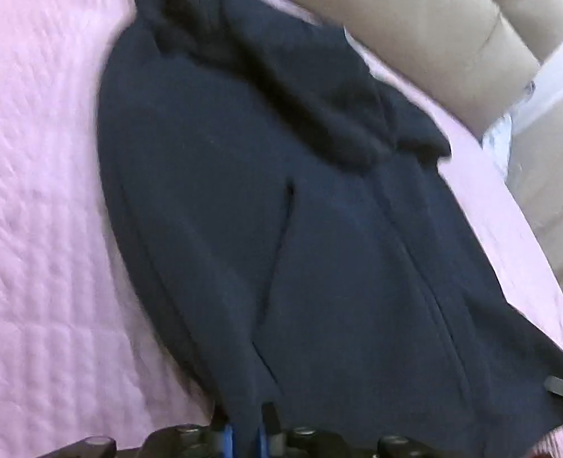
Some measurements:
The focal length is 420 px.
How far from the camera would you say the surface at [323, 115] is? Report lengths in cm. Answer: around 38.4 centimeters
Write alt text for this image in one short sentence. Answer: A dark piece of clothing spread out on a pink quilted cover.
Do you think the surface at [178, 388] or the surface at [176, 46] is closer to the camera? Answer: the surface at [178, 388]
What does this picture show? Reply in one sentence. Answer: A dark navy garment with a hood-like bunch of fabric at one end lies on a pink quilted surface beside beige cushions, with part of a black gripper visible at the bottom edge.
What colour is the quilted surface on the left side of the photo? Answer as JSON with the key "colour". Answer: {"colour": "pink"}
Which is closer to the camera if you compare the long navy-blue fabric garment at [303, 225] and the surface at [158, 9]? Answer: the long navy-blue fabric garment at [303, 225]
